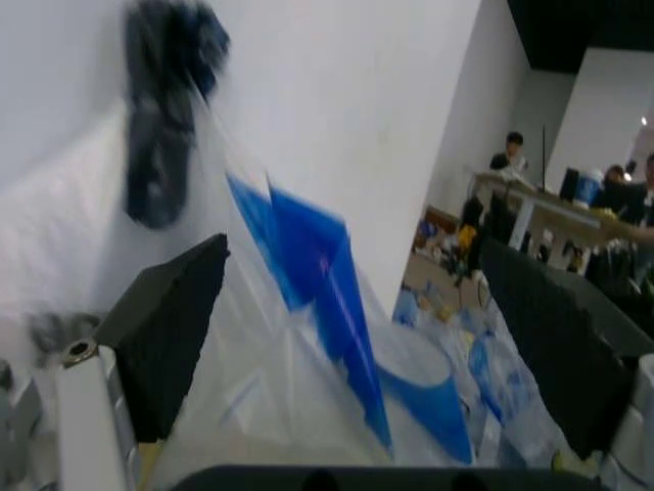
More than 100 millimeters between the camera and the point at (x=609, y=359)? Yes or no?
No
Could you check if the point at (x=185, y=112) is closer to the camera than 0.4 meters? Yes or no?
Yes
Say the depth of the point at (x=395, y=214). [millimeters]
About 571 millimeters from the camera.
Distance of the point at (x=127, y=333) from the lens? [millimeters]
The depth is 75 millimeters.
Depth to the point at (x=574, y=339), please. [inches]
About 3.2 inches.
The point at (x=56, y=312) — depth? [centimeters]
I'd say 18.9 centimeters.
